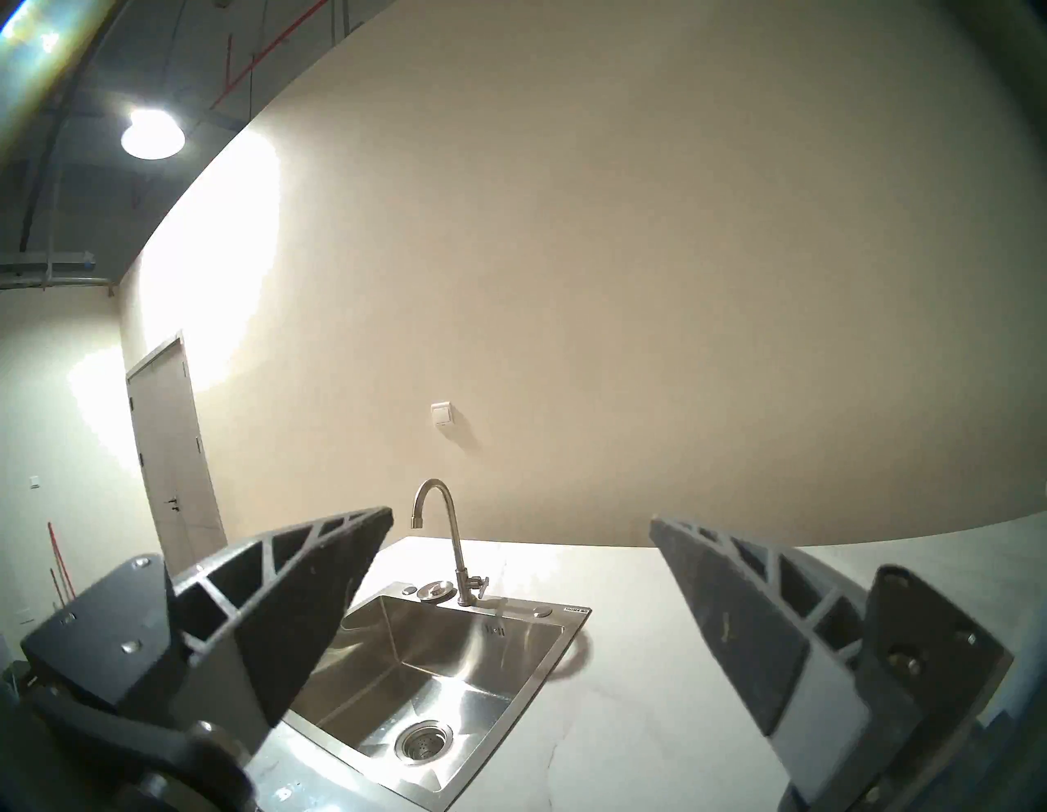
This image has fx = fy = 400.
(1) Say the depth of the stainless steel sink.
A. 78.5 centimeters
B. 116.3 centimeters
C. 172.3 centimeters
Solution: A.
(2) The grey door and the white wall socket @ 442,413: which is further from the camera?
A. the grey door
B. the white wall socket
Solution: A.
